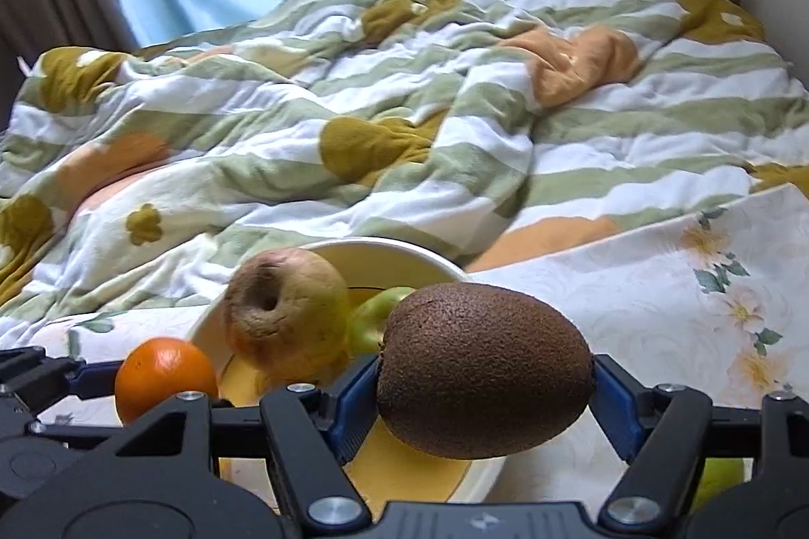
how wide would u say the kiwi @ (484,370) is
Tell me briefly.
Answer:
It's about 5.2 cm across.
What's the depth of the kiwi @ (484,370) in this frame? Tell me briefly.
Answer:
About 11.3 cm.
